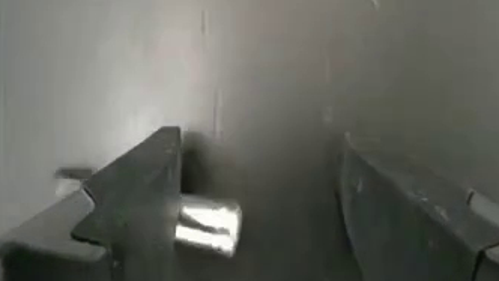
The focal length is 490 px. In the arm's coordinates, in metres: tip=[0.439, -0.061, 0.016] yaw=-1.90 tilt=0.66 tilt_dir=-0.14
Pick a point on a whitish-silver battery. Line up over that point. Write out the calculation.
Whitish-silver battery: at (211, 227)
Spot straight below the gripper: (262, 155)
Error right in the picture ≈ -0.013 m
Error up in the picture ≈ -0.016 m
Picture right, in the arm's axes = (cos(yaw), sin(yaw)) = (cos(-1.90), sin(-1.90)) = (-0.323, -0.946)
Picture up, in the arm's axes = (-sin(yaw), cos(yaw)) = (0.946, -0.323)
Move = error right * picture right + error up * picture up = -0.013 * (-0.323, -0.946) + (-0.016) * (0.946, -0.323) = (-0.011, 0.017) m
Goal = tip + move = (0.439, -0.061) + (-0.011, 0.017) = (0.428, -0.044) m
Length of the move = sqrt((-0.011)^2 + 0.017^2) = 0.02025 m
Lined up already (within 0.02 m)? 0.02025 >= 0.02, so no
